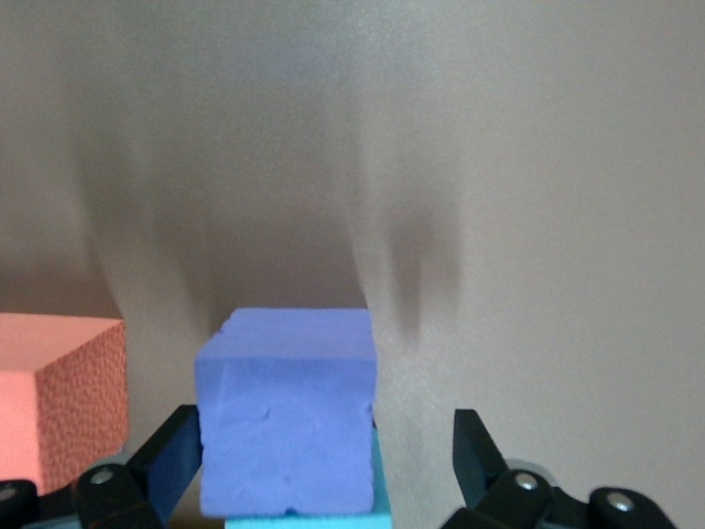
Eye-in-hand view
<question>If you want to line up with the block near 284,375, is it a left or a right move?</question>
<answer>left</answer>
